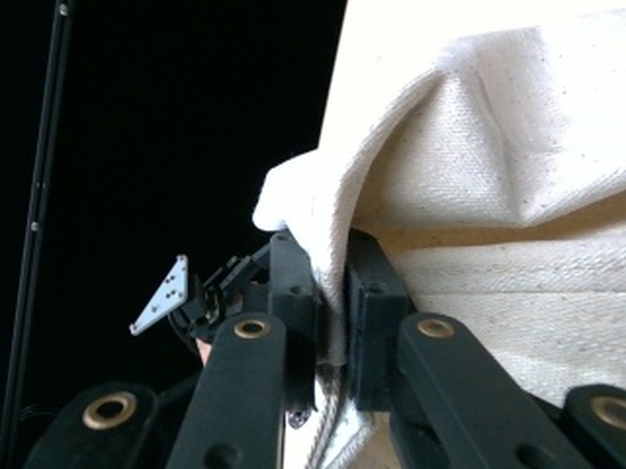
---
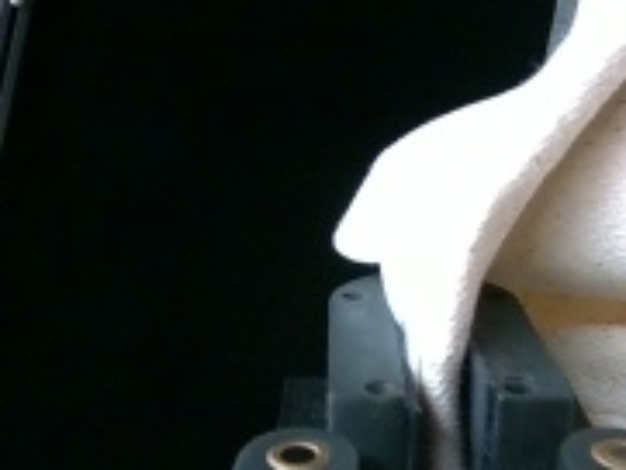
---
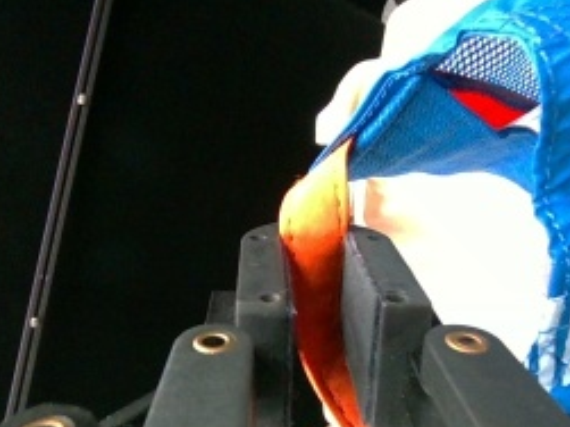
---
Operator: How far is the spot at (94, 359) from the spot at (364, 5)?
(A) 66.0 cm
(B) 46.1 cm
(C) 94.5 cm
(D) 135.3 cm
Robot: D
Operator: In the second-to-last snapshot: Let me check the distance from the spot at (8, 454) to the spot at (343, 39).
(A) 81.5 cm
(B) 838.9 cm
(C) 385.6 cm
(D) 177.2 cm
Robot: A
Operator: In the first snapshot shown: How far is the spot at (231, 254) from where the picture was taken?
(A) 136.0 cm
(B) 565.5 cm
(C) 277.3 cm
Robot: A
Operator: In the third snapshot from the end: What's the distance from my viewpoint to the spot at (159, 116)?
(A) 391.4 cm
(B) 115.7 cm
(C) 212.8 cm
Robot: B
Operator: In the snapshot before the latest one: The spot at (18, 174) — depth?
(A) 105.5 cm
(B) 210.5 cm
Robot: A
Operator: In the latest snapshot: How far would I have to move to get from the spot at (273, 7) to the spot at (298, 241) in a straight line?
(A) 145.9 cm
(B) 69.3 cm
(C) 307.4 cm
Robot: A
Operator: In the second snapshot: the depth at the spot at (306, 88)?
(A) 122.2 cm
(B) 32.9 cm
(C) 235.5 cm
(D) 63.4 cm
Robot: A
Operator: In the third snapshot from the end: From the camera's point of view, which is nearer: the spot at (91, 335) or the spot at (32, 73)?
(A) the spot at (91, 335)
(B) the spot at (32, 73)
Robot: B
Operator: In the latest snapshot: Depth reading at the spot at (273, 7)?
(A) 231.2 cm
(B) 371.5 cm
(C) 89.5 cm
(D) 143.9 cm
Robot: D
